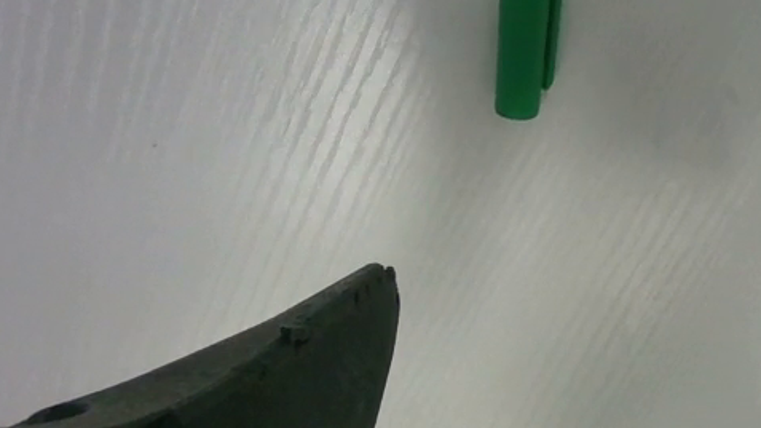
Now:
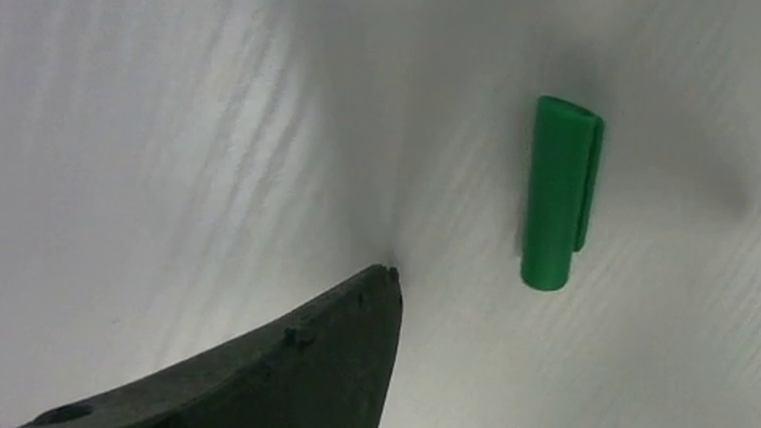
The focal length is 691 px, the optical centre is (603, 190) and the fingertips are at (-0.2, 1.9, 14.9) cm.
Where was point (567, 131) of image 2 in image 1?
out of view
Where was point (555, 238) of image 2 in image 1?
[522, 69]
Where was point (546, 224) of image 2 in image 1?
[513, 52]
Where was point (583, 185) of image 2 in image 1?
[547, 19]
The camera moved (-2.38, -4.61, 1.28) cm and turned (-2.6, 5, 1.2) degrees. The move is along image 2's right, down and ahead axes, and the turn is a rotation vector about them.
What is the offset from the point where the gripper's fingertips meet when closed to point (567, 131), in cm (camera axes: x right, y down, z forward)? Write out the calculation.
In image 1: out of view, so can't triangulate
Depth by eye ~ 13.6 cm
Right of the camera = (x - centre x) * depth / focal length = (567 - 603) * 13.6 / 691 = -0.7 cm
Down from the camera = (y - centre y) * depth / focal length = (131 - 190) * 13.6 / 691 = -1.2 cm
From the fingertips = (right, down, depth) - fingertips = (-0.7, -1.2, 13.6) - (-0.2, 1.9, 14.9) = (-0.5, -3.1, -1.3) cm
If I closed now, would that point be between the fingertips? no
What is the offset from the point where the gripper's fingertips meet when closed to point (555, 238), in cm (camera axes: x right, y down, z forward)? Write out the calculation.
In image 1: (522, 69)
Lens distortion: small
Without the rotation = (522, 69) rotated by (2.6, -5, -1.2) degrees = (456, 37)
Shift in y = 37 - 238 = -201 px
Pixels from centre = 37 - 190 = -153 px
Depth = (focal length * move down - pixels from centre * move ahead) / shift = (691 * (-4.61) - (-153) * 1.28) / (-201) = (-3185.51 - (-195.84)) / (-201) = -2989.67 / (-201) = 14.9 cm
Right of the camera = (x - centre x) * depth / focal length = (555 - 603) * 14.9 / 691 = -1.0 cm
Down from the camera = (y - centre y) * depth / focal length = (238 - 190) * 14.9 / 691 = 1.0 cm
From the fingertips = (right, down, depth) - fingertips = (-1.0, 1.0, 14.9) - (-0.2, 1.9, 14.9) = (-0.8, -0.9, 0.0) cm
If I closed now, would that point be between the fingertips? maybe
